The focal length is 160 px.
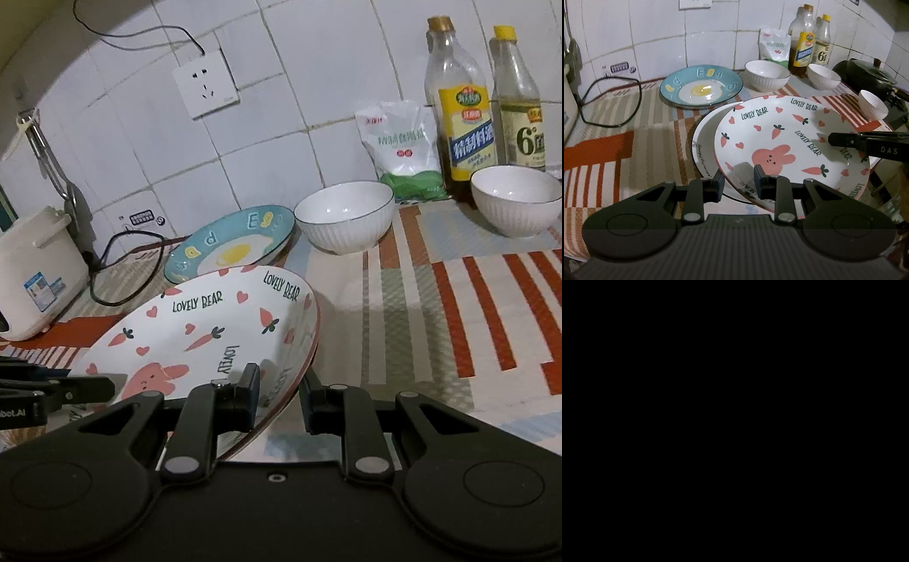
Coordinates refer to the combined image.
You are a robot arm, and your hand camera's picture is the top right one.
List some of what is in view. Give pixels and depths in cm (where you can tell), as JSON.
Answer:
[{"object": "looped black cable", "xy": [611, 103]}, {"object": "dark lidded pan", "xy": [866, 73], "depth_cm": 46.0}, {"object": "white plate", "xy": [702, 142], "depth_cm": 24.6}, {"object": "blue egg plate", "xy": [702, 86], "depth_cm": 39.5}, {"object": "white bag", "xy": [774, 45], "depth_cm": 45.9}]

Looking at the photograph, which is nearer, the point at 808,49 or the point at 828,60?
the point at 808,49

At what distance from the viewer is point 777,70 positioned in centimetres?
42.2

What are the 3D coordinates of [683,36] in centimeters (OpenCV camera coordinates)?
(-15.2, -26.8, 37.2)

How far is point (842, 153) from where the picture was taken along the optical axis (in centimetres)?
18.3

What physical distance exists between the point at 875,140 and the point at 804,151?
9.6 cm

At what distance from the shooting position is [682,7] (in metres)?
0.305

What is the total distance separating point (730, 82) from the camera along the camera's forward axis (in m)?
0.403

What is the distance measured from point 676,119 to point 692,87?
11.3cm

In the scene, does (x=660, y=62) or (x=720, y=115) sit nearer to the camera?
(x=720, y=115)

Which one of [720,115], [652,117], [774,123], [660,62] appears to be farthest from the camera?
[660,62]

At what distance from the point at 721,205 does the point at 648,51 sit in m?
0.430

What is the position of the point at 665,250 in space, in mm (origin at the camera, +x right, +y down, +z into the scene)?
(-25, 40, 40)

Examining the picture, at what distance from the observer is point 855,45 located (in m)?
0.573

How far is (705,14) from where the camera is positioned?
346 mm

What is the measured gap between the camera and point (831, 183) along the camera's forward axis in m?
0.160

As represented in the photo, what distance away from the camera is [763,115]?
0.236 meters

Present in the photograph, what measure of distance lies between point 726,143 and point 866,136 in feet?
0.568
